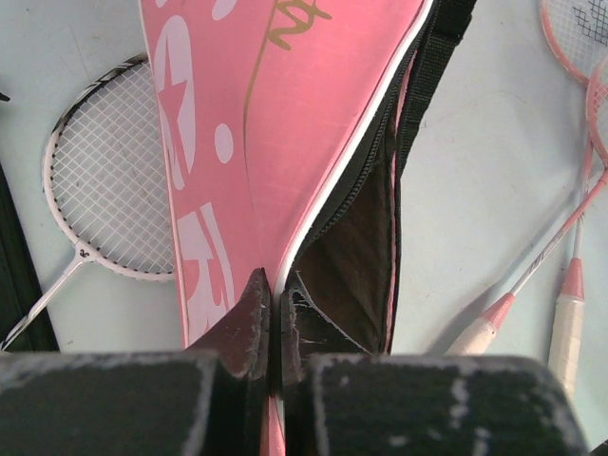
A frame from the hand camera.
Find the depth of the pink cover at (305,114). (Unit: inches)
5.3 inches.
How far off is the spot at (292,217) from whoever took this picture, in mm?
125 millimetres.
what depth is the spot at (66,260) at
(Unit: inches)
13.4 inches.
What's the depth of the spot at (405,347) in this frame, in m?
0.412 metres.
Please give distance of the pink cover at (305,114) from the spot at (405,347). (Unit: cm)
33.4 centimetres.
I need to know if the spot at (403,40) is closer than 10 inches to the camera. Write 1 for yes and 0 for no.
1
